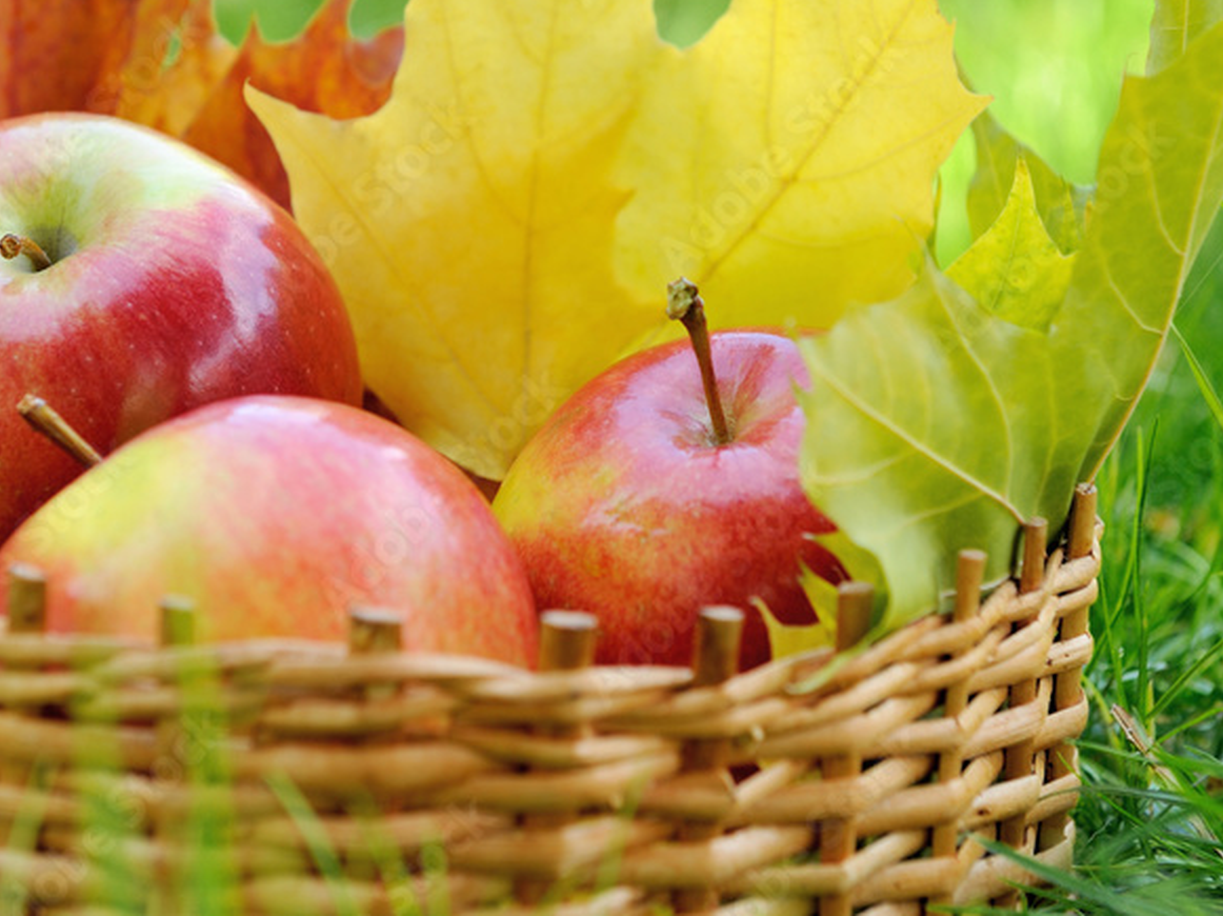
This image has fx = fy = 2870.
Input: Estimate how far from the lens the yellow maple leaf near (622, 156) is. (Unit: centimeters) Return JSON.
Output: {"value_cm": 47.1}
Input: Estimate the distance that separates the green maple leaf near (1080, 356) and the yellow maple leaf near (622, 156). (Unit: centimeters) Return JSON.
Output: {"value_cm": 9.7}
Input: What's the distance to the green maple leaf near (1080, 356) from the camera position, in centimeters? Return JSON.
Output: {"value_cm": 40.4}
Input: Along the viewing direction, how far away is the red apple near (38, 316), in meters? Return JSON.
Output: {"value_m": 0.420}
